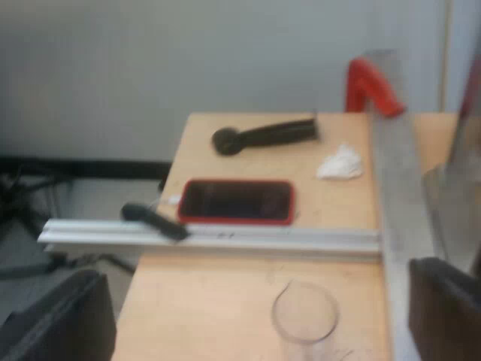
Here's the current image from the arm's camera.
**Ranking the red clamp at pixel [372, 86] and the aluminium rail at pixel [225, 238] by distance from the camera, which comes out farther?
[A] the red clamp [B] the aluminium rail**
A

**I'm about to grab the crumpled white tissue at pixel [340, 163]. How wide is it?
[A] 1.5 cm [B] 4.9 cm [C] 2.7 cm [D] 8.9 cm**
B

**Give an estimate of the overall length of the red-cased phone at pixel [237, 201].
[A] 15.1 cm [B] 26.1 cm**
A

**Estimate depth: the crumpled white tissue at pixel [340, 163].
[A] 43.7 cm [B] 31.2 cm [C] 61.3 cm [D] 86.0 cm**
C

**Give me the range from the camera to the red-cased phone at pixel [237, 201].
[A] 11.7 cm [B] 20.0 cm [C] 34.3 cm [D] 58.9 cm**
D

